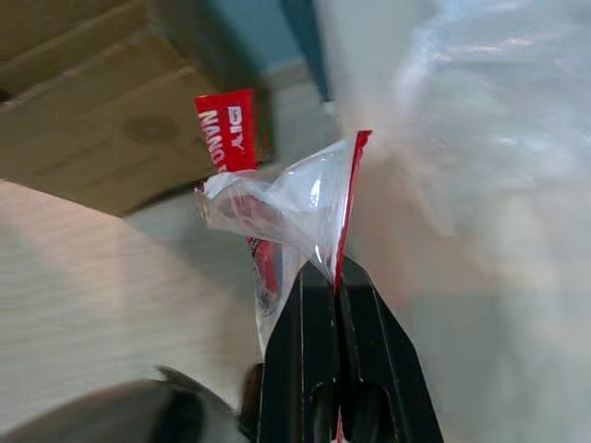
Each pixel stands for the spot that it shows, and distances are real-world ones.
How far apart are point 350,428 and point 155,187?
0.889 meters

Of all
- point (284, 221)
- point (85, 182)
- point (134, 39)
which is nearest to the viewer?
point (284, 221)

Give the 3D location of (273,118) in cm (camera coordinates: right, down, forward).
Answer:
(-5.1, -23.3, 87.6)

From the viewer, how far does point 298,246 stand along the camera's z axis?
11.1 cm

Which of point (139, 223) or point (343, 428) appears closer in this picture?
point (343, 428)

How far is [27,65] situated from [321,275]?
951mm

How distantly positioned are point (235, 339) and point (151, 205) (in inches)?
15.35

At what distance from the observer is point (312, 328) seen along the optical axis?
0.073m

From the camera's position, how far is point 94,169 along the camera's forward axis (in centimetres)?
78.0

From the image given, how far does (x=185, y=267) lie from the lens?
843mm

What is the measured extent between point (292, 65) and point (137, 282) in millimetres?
625

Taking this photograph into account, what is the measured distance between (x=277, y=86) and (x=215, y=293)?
50.5 cm

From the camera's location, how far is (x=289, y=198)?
0.385ft

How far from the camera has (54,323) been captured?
886 millimetres

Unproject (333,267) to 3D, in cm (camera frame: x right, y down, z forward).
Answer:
(0.9, 1.2, 8.8)

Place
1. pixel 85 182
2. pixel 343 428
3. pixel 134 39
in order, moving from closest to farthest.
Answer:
pixel 343 428 → pixel 134 39 → pixel 85 182

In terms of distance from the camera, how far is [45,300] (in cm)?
91.1

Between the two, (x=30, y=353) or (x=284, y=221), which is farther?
(x=30, y=353)

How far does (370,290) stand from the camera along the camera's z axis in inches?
3.15

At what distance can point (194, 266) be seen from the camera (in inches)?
33.01

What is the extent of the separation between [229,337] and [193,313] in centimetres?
9.8

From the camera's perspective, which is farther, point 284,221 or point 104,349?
point 104,349

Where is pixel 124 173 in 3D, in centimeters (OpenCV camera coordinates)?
(-37.1, -9.7, 80.7)
